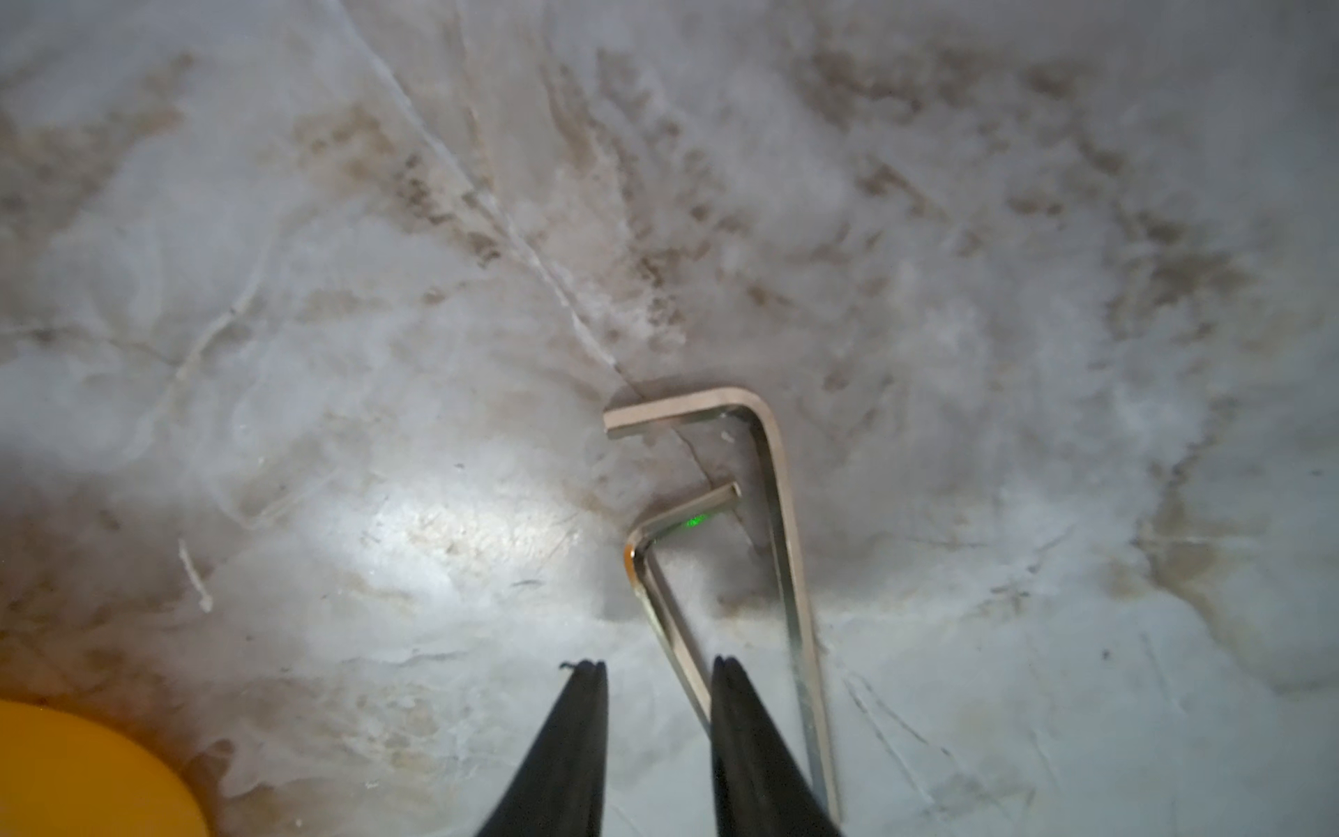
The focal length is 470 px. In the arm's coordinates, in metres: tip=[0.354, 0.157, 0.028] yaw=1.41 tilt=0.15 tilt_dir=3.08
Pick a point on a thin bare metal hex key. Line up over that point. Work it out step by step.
Thin bare metal hex key: at (718, 402)
Spot straight below the gripper: (664, 634)
Error right in the image ≈ 0.010 m
Error up in the image ≈ 0.052 m
Image right, in the arm's axes = (cos(yaw), sin(yaw)) = (cos(1.41), sin(1.41)) = (0.160, 0.987)
Image up, in the arm's axes = (-sin(yaw), cos(yaw)) = (-0.987, 0.160)
Move = error right × image right + error up × image up = 0.010 × (0.160, 0.987) + 0.052 × (-0.987, 0.160) = (-0.050, 0.018) m
Goal = tip + move = (0.354, 0.157) + (-0.050, 0.018) = (0.304, 0.175) m
Distance to move = √((-0.050)² + 0.018²) = 0.053 m
Already lined up (within 0.02 m)? 0.053 ≥ 0.02, so no
